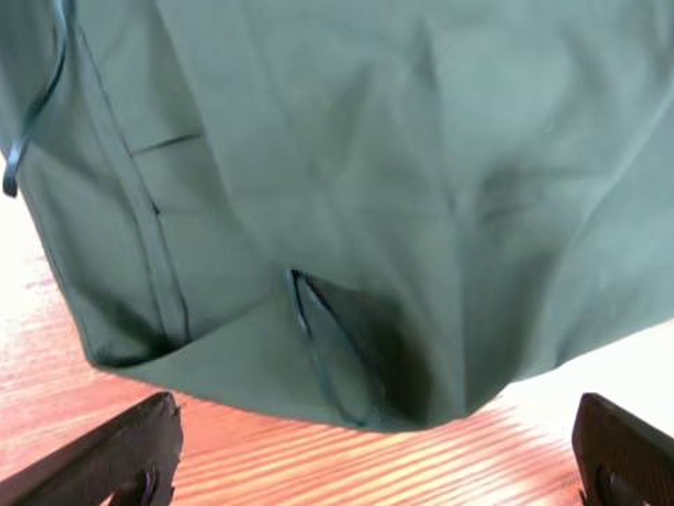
(1) Figure out the depth difference between the point at (461, 342) and the closer point at (6, 21)
I need it in cm. Digits only.
Solution: 6.9
(2) What distance separates the point at (291, 314) from the camera in cm? Digits only.
Solution: 24.0
(3) nearer the camera? the point at (48, 439) or the point at (545, 266)
Solution: point at (48, 439)
(4) Depth reading at the point at (531, 23) in cm? Digits only.
Solution: 26.9
(5) Where along the depth axis is the point at (327, 219), counting from the camera in cm? Digits only.
Solution: 24.0
